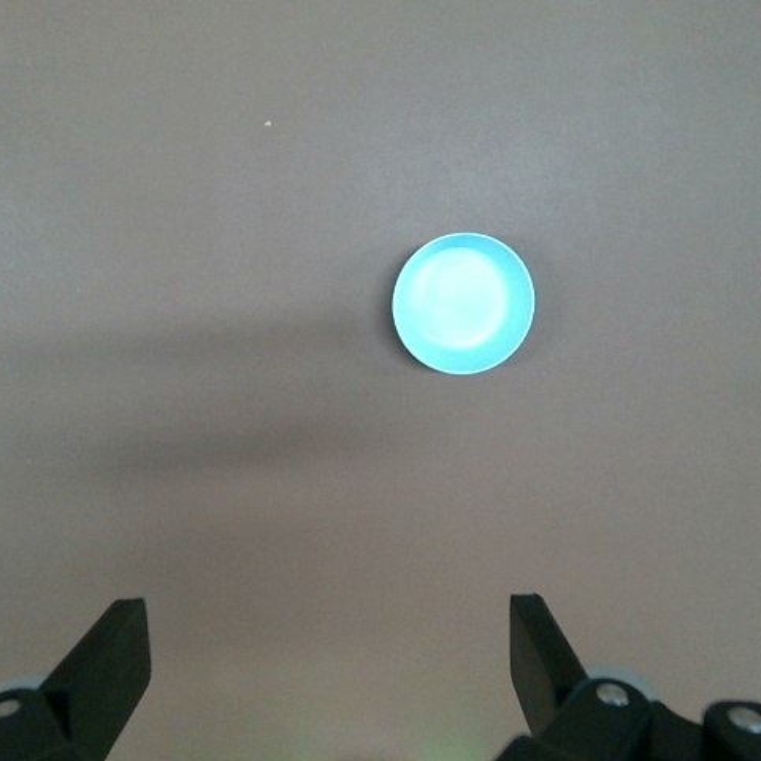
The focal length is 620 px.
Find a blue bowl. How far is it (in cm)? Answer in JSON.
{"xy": [463, 305], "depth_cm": 55.3}
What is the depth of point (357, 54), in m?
0.514
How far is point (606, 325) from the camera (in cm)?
56.1
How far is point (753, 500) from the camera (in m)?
0.596
